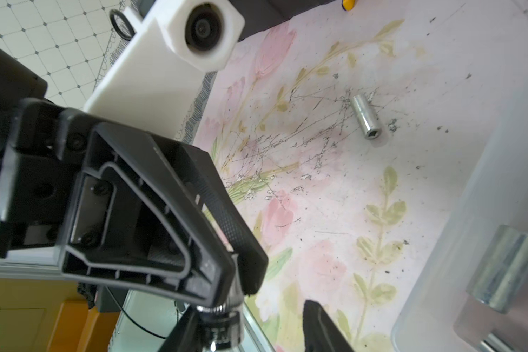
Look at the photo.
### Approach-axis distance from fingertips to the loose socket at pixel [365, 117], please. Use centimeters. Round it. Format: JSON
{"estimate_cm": 18}

